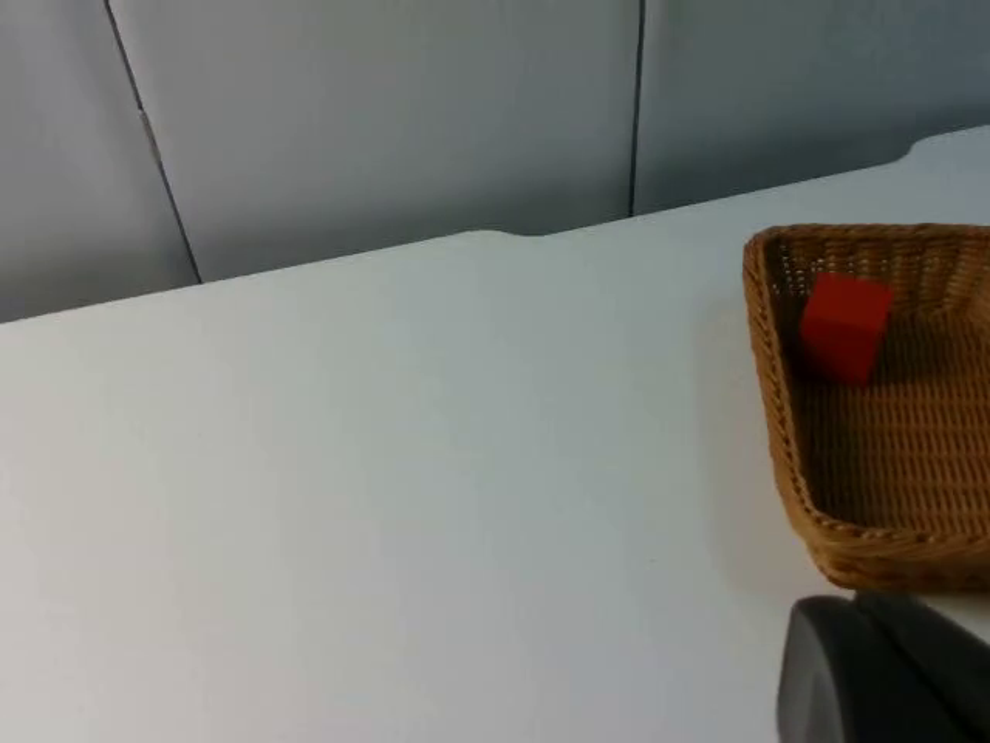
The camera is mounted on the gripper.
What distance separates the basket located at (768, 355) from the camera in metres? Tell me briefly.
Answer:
It's about 0.592 meters away.
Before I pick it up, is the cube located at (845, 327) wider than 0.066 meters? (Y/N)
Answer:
N
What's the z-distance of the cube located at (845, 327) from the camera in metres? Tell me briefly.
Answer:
Its depth is about 0.616 meters.
